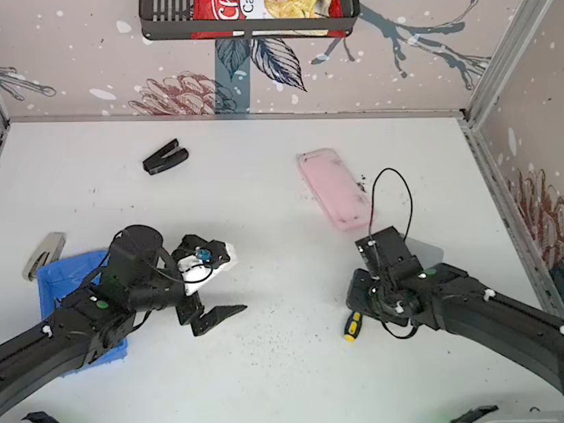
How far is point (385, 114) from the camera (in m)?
1.263
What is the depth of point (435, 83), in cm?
121.1
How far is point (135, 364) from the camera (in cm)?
86.2
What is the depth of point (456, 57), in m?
1.153
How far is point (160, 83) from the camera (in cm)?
120.9
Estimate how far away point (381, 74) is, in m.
1.197
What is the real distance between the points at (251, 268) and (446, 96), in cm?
66.9
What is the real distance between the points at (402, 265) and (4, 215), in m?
0.806
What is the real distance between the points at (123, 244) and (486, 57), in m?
0.968
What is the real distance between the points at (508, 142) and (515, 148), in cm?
3.1
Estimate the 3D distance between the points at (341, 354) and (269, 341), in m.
0.127
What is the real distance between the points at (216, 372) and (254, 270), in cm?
20.4
